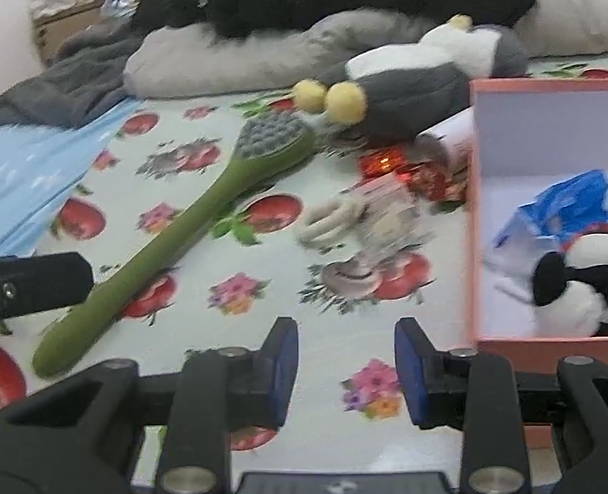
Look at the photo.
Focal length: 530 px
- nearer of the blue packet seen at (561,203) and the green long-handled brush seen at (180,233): the blue packet
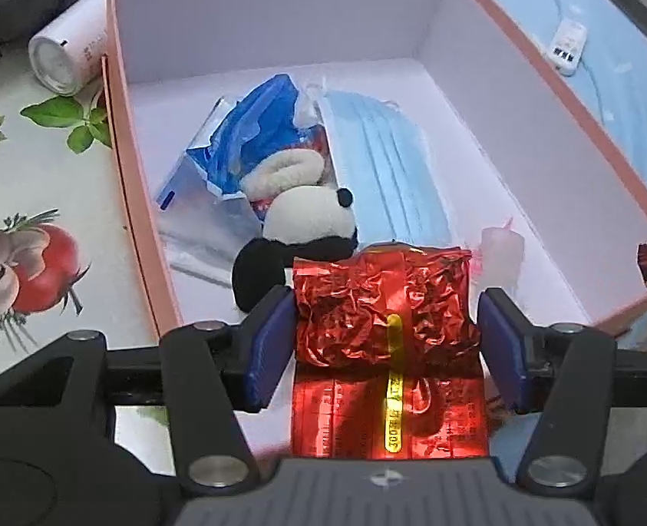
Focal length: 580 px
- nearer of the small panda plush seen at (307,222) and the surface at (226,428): the surface at (226,428)
